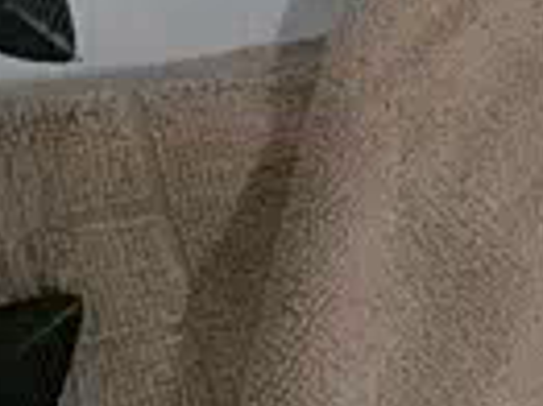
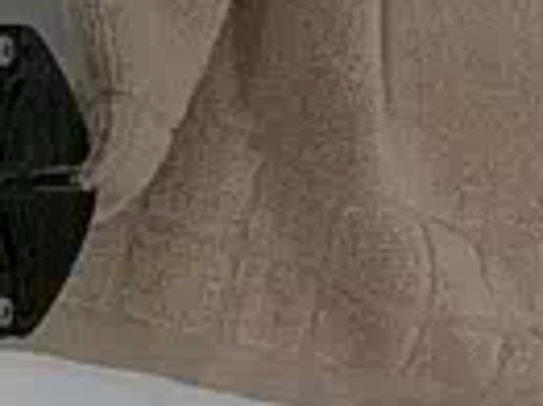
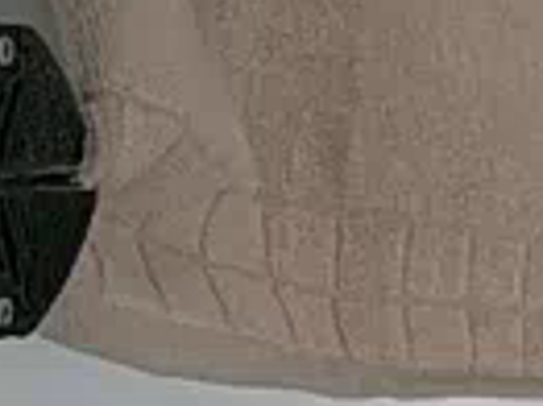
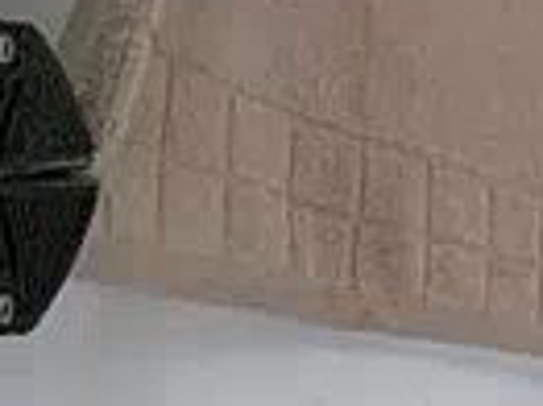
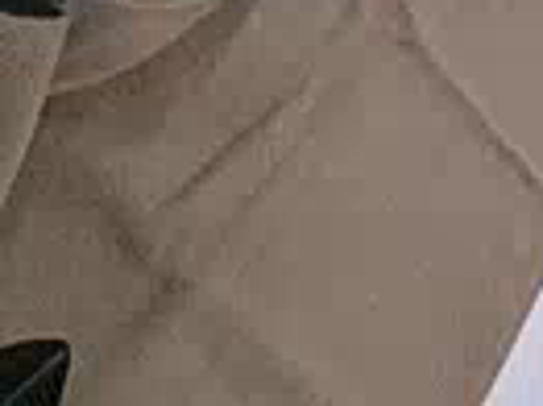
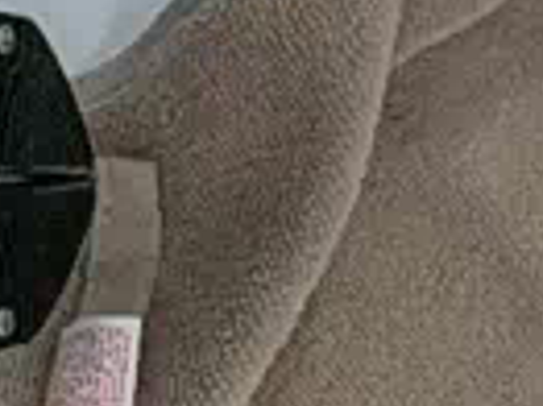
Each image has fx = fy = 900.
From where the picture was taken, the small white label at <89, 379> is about 201 mm away.
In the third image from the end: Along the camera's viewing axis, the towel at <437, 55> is 359 mm out.
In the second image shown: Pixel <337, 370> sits 262 mm from the camera.
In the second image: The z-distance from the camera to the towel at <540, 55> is 285 mm.
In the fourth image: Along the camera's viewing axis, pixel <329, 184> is 324 mm out.
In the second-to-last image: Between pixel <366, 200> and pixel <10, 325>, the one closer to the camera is pixel <10, 325>.
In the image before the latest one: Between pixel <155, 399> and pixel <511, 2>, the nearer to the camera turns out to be pixel <155, 399>.
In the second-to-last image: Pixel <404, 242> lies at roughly 447 mm from the camera.
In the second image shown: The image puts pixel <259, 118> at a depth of 257 mm.
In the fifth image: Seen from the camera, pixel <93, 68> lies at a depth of 385 mm.
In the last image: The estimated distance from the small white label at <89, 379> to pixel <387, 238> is 81 mm.
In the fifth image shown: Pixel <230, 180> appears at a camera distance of 407 mm.
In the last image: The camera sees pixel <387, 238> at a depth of 233 mm.
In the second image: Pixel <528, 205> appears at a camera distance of 283 mm.
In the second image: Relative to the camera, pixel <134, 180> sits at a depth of 222 mm.
